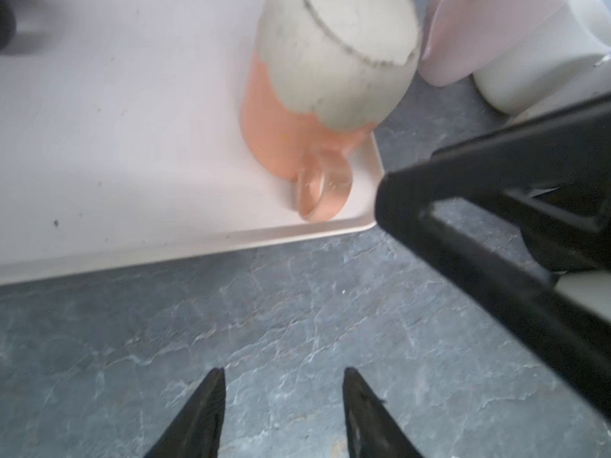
Left/right direction to push the mug at (336,52) to the tray at (89,165): left.
The answer for where the mug at (336,52) is vertically in the image relative to the tray at (89,165) is up.
